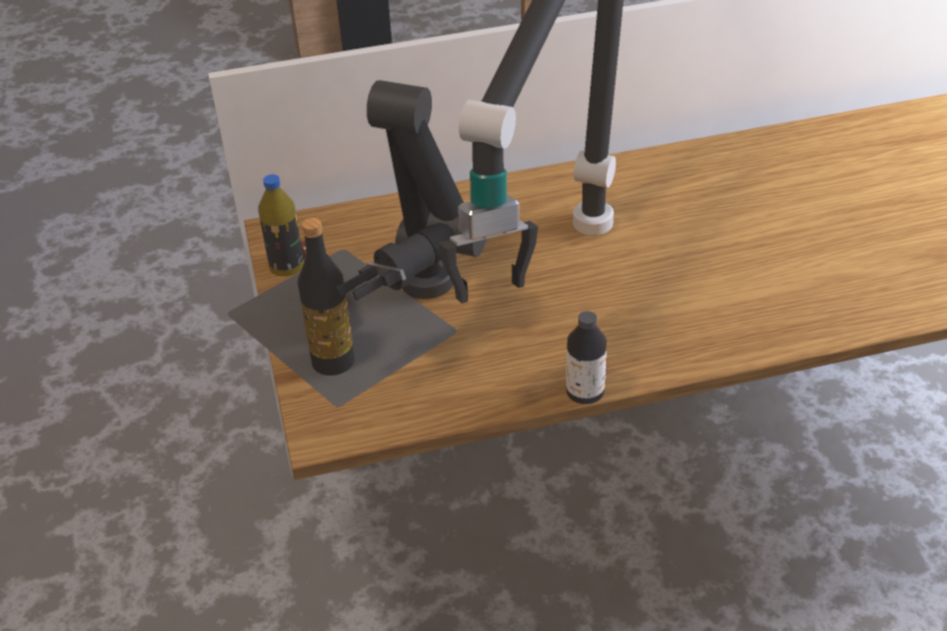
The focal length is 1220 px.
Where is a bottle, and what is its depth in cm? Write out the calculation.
Pixel: (324, 307)
Edge pixels: (300, 300), (337, 294)
Size in pixels = sqrt((337 - 300)^2 + (300 - 294)^2) = 37 px
Actual size: about 6.3 cm
Depth = focal length * actual size / size in pixels = 1220 * 6.3 / 37 = 207.7 cm
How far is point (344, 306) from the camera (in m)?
2.031
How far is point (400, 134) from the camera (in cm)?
195.7
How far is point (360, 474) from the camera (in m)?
3.036
